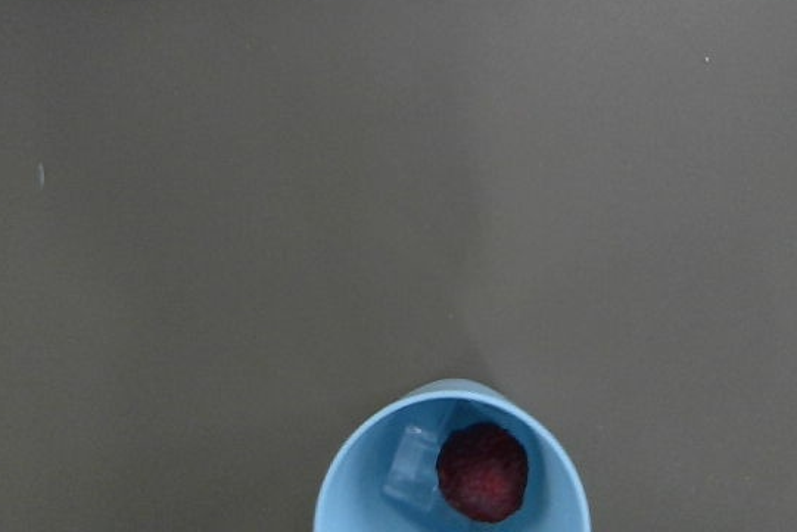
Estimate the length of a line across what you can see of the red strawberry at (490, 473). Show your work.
Actual size ≈ 3.2 cm
Endpoints: (438, 473), (528, 473)
Size in the image = 528 − 438 = 90 px
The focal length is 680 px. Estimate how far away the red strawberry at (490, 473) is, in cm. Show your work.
Distance = focal length × actual size / size in the image = 680 × 3.2 / 90 = 24.2 cm
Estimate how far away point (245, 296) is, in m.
0.280
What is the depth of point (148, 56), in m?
0.294
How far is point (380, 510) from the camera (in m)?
0.244
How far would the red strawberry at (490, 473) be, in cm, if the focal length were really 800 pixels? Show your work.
Distance = focal length × actual size / size in the image = 800 × 3.2 / 90 = 28.4 cm
